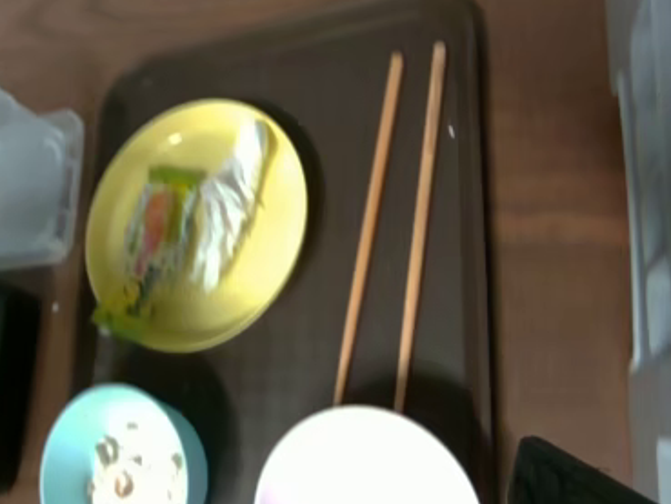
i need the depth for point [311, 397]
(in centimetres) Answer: 37.1
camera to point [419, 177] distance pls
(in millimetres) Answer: 385
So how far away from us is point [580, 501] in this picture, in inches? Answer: 3.2
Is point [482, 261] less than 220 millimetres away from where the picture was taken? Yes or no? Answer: No.
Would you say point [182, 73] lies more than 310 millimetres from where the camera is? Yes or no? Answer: Yes.
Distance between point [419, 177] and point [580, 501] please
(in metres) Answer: 0.315
